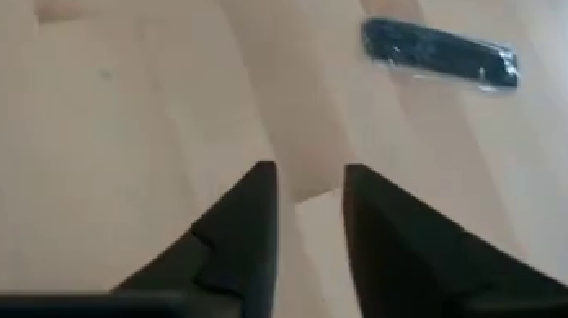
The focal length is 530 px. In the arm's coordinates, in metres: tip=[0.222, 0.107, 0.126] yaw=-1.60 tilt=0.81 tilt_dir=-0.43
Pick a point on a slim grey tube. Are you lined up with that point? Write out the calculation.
Slim grey tube: pixel (438, 53)
Spot straight below the gripper: (165, 248)
Offset right in the picture ~ 0.169 m
Offset up in the picture ~ 0.129 m
Picture right, in the arm's axes = (cos(yaw), sin(yaw)) = (cos(-1.60), sin(-1.60)) = (-0.029, -1.000)
Picture up, in the arm's axes = (-sin(yaw), cos(yaw)) = (1.000, -0.029)
Move = offset right * picture right + offset up * picture up = 0.169 * (-0.029, -1.000) + 0.129 * (1.000, -0.029) = (0.124, -0.173) m
Target = tip + move = (0.222, 0.107) + (0.124, -0.173) = (0.346, -0.066) m
Distance to move = sqrt(0.124**2 + (-0.173)**2) = 0.213 m
Lined up (within 0.02 m)? 0.213 >= 0.02, so no
